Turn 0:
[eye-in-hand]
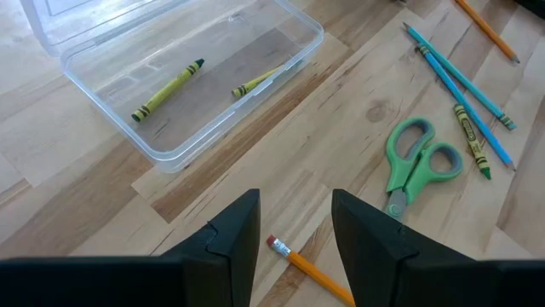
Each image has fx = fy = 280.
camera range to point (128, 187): 212 mm
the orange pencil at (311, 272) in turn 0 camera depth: 207 mm
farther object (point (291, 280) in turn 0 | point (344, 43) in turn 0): point (344, 43) in turn 0
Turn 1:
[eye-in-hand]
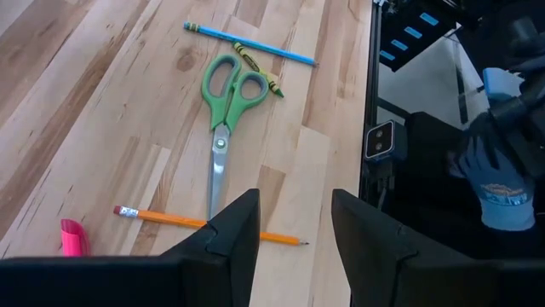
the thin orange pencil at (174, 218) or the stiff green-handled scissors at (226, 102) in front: the thin orange pencil
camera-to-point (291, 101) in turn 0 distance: 280 mm
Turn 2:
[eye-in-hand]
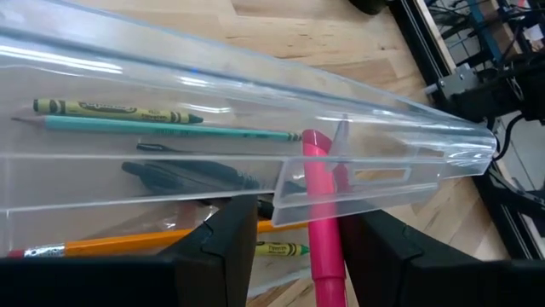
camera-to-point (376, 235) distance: 70 mm
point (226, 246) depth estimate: 63 mm
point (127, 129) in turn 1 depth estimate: 267 mm
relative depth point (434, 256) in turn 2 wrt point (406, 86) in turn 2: -348 mm
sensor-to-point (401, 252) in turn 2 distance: 61 mm
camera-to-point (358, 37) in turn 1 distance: 459 mm
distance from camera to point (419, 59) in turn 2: 449 mm
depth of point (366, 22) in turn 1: 485 mm
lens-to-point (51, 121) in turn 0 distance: 222 mm
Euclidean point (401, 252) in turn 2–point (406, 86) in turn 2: 404 mm
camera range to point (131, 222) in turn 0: 202 mm
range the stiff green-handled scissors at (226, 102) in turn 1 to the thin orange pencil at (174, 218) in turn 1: 137 mm
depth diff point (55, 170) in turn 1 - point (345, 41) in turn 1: -209 mm
